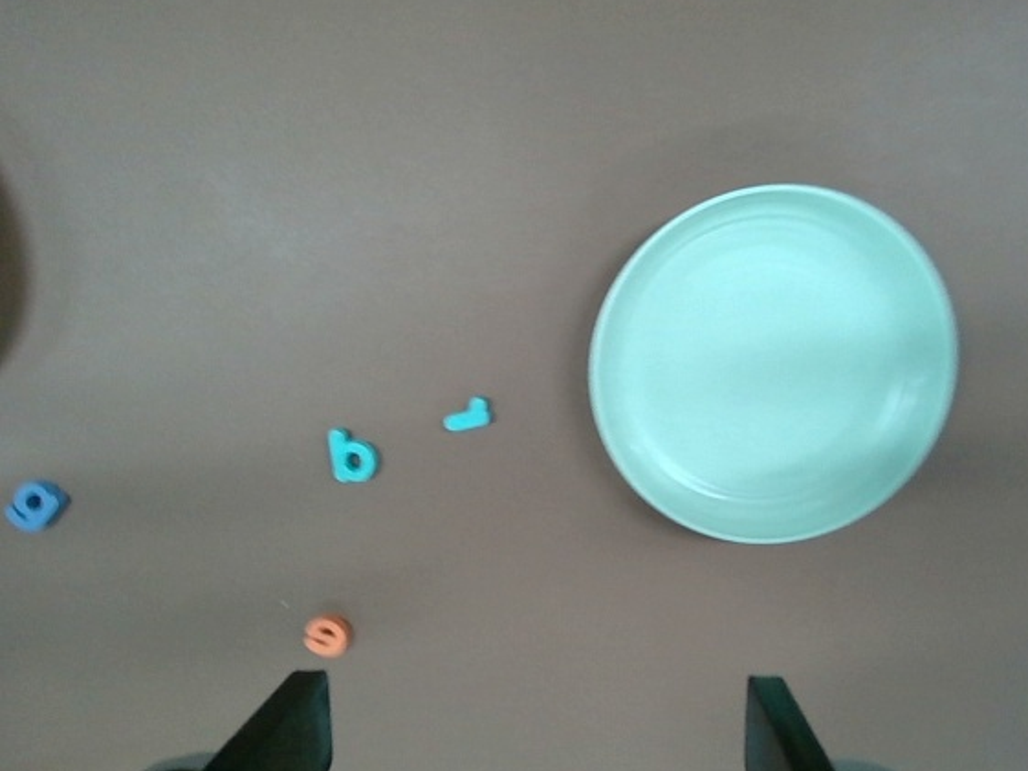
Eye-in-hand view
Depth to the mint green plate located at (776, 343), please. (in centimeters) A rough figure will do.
40 centimeters
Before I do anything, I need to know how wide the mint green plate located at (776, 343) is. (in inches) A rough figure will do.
8 inches
